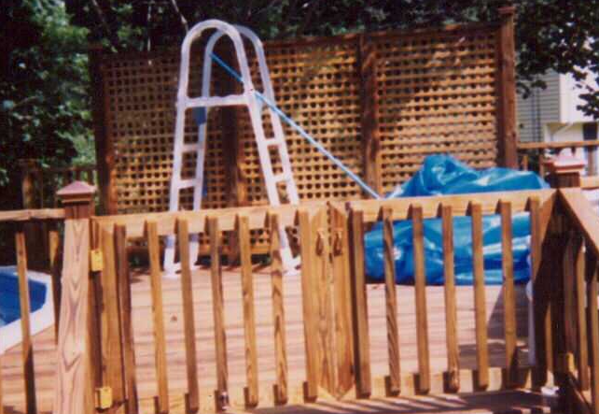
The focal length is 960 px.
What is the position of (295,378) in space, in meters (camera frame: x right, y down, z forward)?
(-0.02, 0.73, 4.10)

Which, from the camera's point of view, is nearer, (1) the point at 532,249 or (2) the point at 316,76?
(1) the point at 532,249

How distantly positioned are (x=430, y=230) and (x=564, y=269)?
2754 mm

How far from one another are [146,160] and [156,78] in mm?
647

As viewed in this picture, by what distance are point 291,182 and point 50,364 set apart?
2.48 m

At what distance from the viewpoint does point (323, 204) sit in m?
3.74

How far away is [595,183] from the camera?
11.6 feet

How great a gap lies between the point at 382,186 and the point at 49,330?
9.33 feet

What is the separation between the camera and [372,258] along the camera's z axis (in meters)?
6.52

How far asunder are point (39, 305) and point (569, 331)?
165 inches

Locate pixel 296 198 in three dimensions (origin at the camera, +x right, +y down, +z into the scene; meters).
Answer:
(-0.02, -0.06, 6.52)

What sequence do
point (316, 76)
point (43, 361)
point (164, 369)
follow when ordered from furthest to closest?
point (316, 76)
point (43, 361)
point (164, 369)

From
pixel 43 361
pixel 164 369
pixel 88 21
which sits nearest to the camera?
pixel 164 369

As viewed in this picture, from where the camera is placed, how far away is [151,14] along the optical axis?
10.3 m

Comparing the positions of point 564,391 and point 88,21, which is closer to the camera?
point 564,391

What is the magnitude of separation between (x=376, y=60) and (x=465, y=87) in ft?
2.32

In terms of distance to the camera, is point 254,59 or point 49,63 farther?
point 49,63

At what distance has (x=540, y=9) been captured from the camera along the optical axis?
9594mm

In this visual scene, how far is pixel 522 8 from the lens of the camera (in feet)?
31.8

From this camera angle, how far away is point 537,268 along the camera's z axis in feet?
12.0

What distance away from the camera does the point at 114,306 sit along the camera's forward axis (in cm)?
357

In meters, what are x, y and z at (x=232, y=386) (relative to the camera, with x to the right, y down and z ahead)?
(-0.28, 0.77, 4.13)

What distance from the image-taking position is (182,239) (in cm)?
355
